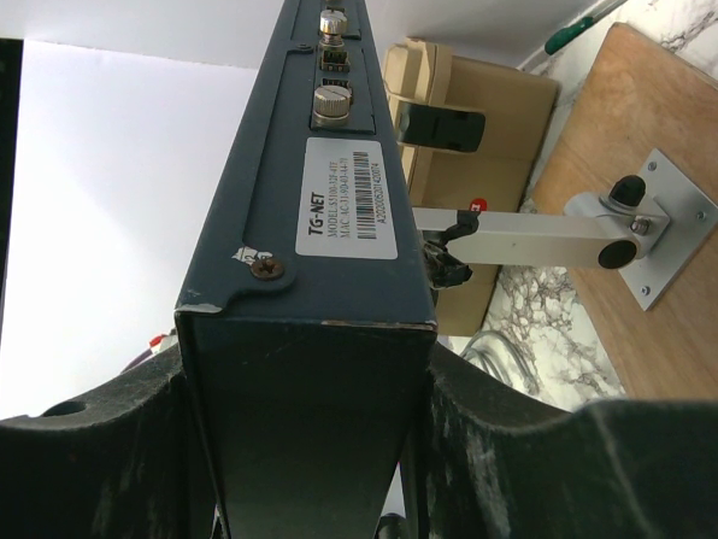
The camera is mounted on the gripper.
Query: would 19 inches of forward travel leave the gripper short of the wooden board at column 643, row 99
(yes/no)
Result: No.
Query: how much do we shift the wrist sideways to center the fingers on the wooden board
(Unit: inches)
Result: 11.3 inches right.
